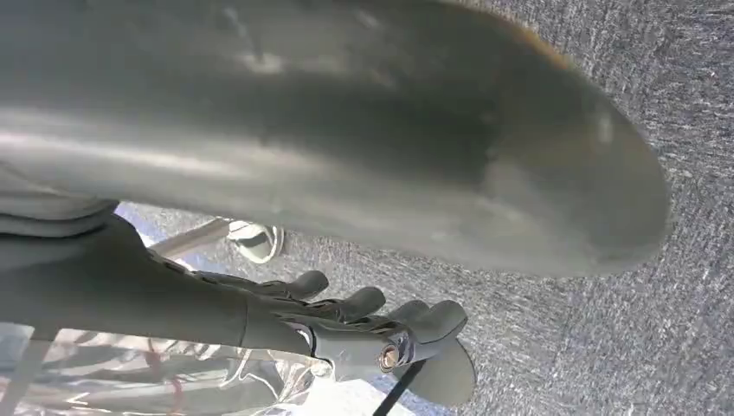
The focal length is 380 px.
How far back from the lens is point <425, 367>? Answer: Roughly 78.2 cm.
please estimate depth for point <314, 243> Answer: Around 82.8 cm.
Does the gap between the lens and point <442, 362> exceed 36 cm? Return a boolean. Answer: true
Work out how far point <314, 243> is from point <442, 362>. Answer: Just about 36.3 cm.
